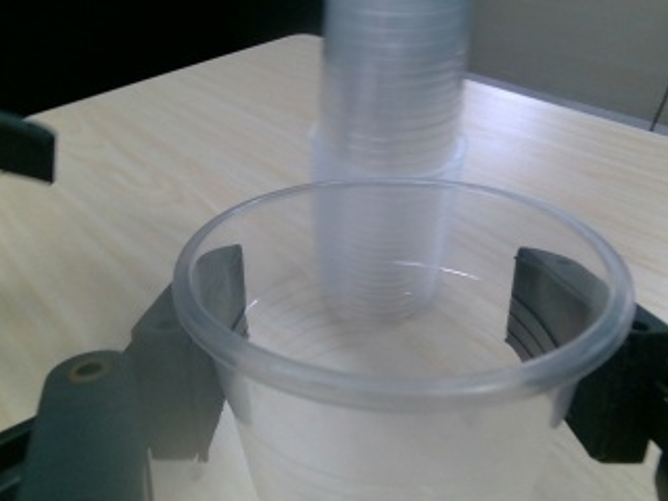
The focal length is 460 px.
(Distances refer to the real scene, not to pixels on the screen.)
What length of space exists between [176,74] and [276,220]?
0.486 m

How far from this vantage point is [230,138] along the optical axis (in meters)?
0.400

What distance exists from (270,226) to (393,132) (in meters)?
0.080

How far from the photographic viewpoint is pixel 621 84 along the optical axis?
1321 mm

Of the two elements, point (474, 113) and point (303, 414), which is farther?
point (474, 113)

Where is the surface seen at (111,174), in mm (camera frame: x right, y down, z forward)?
(-176, -60, 358)

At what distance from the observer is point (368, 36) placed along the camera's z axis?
158 millimetres

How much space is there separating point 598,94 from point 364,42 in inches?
59.46

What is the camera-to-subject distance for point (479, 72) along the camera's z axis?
1.622 meters

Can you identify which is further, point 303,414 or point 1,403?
point 1,403

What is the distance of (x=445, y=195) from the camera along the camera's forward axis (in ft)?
0.390

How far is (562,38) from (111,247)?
4.976 feet

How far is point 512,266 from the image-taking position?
0.109 meters

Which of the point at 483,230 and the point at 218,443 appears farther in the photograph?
the point at 218,443

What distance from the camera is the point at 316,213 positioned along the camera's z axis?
123 mm

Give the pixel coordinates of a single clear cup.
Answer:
(397, 416)

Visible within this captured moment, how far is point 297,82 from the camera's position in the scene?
49.9 cm

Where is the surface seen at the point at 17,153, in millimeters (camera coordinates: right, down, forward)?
(-127, -39, 181)
